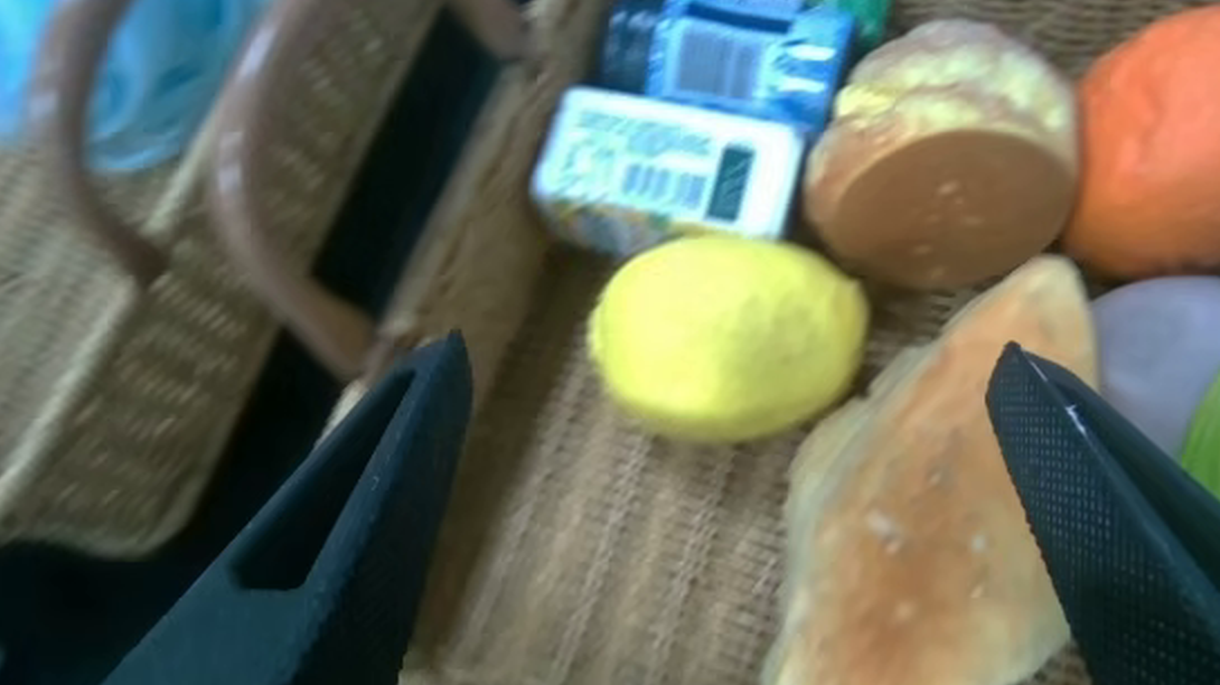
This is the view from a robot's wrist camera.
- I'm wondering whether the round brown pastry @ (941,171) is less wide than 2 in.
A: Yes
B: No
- B
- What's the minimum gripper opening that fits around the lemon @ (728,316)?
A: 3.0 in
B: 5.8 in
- A
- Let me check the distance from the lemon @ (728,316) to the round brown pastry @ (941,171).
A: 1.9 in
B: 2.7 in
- B
